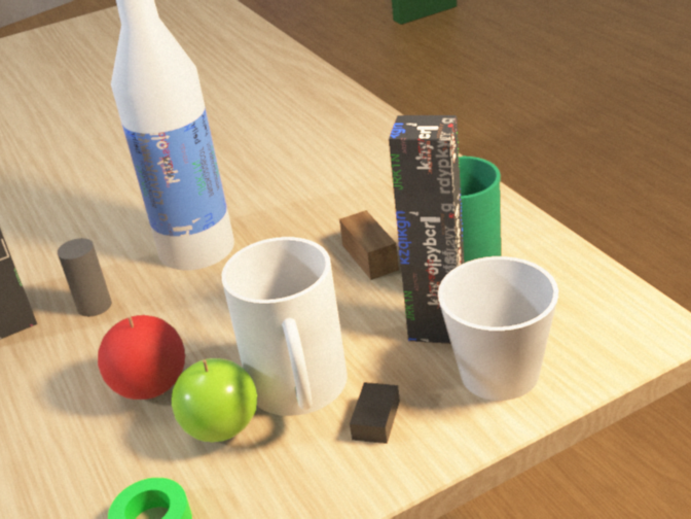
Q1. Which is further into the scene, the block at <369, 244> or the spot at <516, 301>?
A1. The block at <369, 244>.

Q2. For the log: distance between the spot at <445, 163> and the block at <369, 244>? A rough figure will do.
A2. 0.19 m.

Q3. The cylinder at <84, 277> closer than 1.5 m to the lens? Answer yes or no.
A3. Yes.

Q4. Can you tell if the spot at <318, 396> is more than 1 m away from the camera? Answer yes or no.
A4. No.

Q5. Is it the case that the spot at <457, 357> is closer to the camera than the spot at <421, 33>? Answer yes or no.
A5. Yes.

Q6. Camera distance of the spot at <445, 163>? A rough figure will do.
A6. 0.70 m.

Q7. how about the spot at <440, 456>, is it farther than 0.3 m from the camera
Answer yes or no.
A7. Yes.

